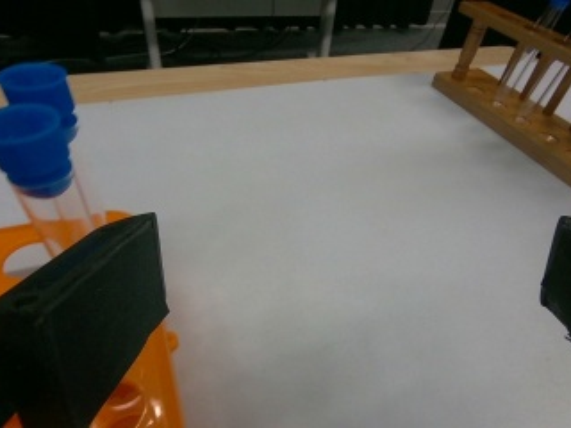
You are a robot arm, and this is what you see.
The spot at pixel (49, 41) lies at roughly 157.4 centimetres from the camera.
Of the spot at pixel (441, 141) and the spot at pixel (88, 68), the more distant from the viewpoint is the spot at pixel (88, 68).
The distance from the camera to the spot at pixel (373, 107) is 36.2 centimetres.
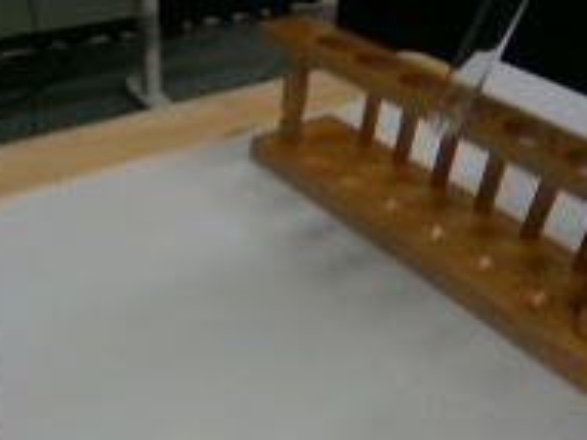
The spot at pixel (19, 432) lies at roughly 24.0 centimetres from the camera.
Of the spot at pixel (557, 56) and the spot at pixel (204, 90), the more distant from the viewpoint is the spot at pixel (204, 90).
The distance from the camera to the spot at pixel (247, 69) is 221.8 centimetres.
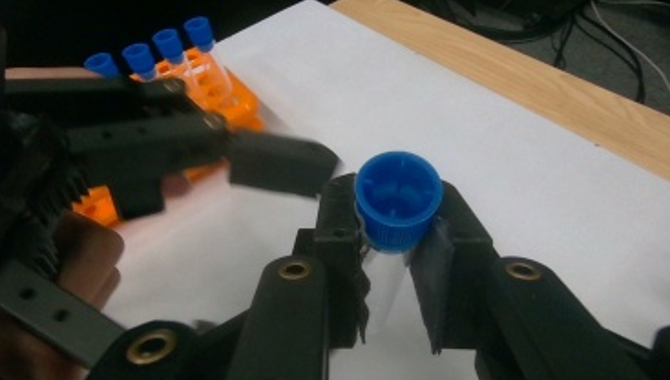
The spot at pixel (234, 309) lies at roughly 26.5 centimetres from the camera.
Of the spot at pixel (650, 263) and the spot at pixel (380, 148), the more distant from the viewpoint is the spot at pixel (380, 148).
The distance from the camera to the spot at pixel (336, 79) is 41.1 centimetres.
